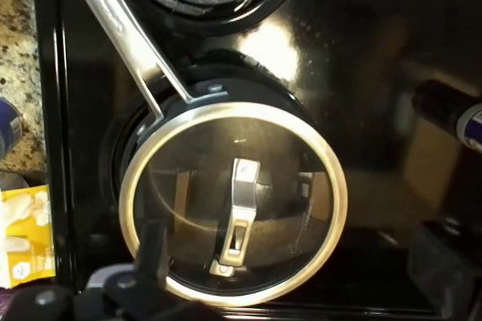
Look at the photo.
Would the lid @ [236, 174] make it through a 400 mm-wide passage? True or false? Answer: True.
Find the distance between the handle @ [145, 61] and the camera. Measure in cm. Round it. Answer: About 32 cm.
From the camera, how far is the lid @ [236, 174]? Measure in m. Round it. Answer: About 0.33 m.
